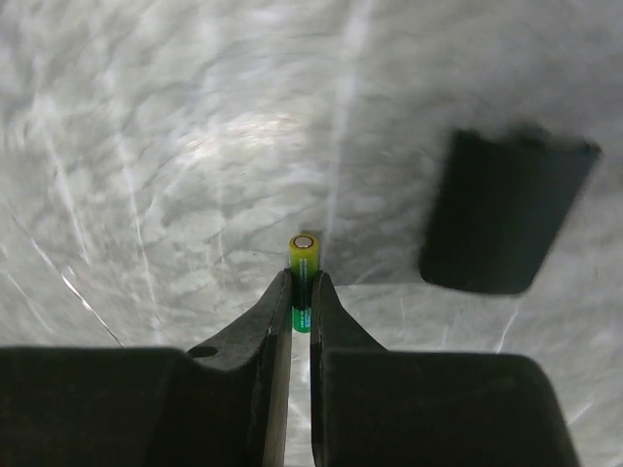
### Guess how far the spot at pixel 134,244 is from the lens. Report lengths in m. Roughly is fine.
From where the picture was taken, the spot at pixel 134,244 is about 0.16 meters away.

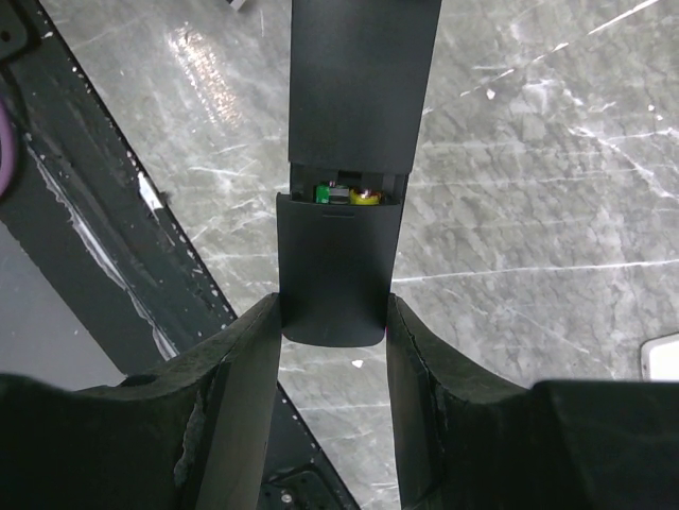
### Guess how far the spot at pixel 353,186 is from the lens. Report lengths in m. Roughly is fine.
From where the picture was taken, the spot at pixel 353,186 is about 0.13 meters away.

